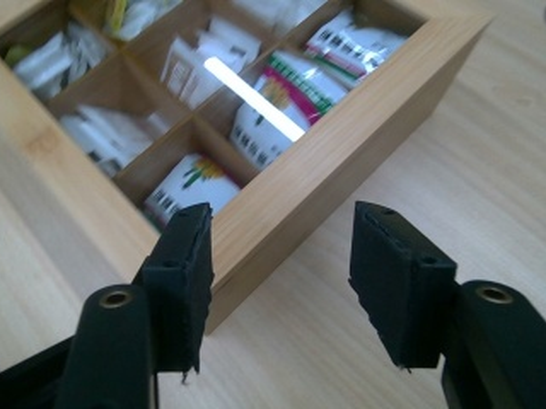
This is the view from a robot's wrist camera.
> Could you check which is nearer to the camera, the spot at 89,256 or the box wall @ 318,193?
box wall @ 318,193
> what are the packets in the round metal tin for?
the packets are in a wooden box with square-cornered compartments, not a round metal tin.
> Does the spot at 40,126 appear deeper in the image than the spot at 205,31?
Nope.
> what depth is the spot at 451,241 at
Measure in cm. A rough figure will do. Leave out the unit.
25
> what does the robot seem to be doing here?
it seems to be reaching its open gripper toward the edge of the wooden organizer, maybe to grab or move it.
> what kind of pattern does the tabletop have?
it has a light wood grain pattern.
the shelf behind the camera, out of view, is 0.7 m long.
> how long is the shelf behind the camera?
0.7 m
